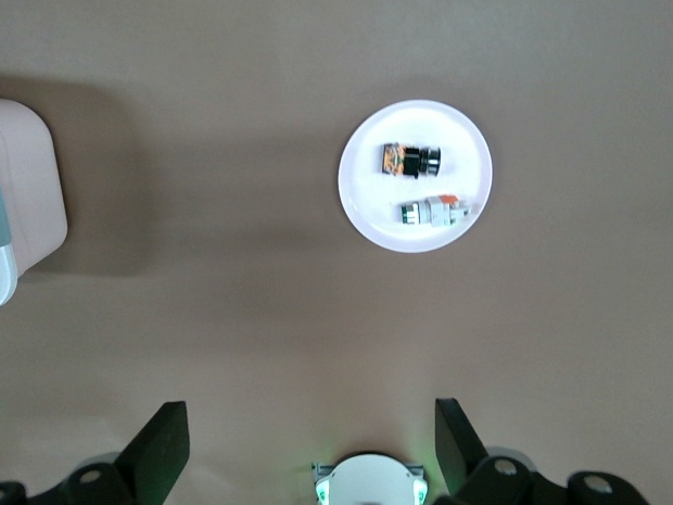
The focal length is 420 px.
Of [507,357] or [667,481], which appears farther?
[667,481]

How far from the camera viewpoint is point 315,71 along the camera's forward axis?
481 mm

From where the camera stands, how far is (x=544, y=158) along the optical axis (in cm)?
50.3

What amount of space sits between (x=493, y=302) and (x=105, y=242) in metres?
0.539

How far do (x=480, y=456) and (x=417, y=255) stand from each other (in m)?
0.452

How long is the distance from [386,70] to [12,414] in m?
0.799

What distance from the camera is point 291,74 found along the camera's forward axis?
48.4 centimetres

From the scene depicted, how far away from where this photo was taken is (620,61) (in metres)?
0.460

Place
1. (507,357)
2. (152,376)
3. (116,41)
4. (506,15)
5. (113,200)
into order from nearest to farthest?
1. (506,15)
2. (116,41)
3. (113,200)
4. (507,357)
5. (152,376)

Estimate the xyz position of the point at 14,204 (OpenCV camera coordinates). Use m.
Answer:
(-0.338, -0.050, 0.439)

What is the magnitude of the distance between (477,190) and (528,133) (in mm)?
87

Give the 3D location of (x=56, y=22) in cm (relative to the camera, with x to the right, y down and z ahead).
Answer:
(-31.8, -26.2, 47.7)

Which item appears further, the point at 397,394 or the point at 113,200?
the point at 397,394

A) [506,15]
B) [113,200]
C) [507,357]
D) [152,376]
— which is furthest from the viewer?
[152,376]

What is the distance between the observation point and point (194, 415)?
681 mm

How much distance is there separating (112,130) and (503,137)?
476 mm

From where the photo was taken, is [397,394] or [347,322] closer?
[347,322]

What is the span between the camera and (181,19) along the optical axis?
0.468m

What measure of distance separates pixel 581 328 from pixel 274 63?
1.764 feet

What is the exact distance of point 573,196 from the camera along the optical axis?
0.518 m

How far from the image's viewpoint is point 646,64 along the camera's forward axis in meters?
0.460

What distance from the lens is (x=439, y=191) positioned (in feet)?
1.706

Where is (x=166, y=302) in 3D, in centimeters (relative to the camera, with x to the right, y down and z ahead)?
(-24.5, 7.2, 60.5)
